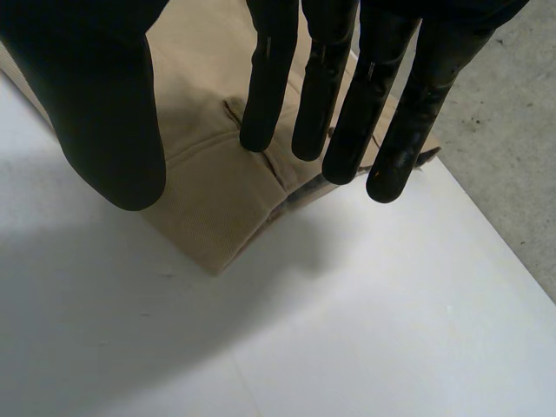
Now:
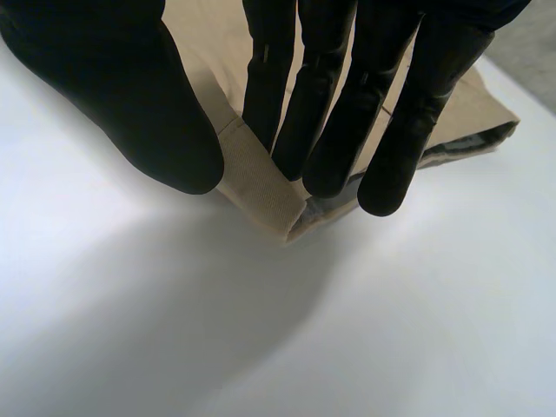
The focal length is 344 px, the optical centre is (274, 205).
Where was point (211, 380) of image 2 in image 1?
out of view
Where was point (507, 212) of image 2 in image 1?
[410, 266]
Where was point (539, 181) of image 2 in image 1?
[448, 244]
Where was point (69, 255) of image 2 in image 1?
out of view
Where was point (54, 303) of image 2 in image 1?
out of view
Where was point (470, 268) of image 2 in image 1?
[346, 328]
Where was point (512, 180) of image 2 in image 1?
[422, 235]
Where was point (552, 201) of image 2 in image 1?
[460, 269]
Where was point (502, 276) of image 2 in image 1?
[390, 349]
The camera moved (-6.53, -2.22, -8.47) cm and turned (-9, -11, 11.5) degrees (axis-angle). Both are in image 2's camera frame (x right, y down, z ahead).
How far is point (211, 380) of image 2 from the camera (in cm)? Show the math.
Match in image 1: out of view, so can't triangulate
Estimated depth ≈ 14.8 cm
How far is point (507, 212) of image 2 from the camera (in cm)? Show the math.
Match in image 1: (410, 266)
Lens distortion: small
Corrected for the turn = (410, 266) rotated by (9, 11, -11.5) degrees = (497, 177)
Parallax in y = 177 - 212 = -35 px
Pixels from centre = 177 - 205 = -28 px
Depth = (focal length * move down - pixels from centre * move ahead) / parallax = (344 * (-2.22) - (-28) * (-8.47)) / (-35) = (-763.68 - 237.16) / (-35) = -1000.84 / (-35) = 28.6 cm
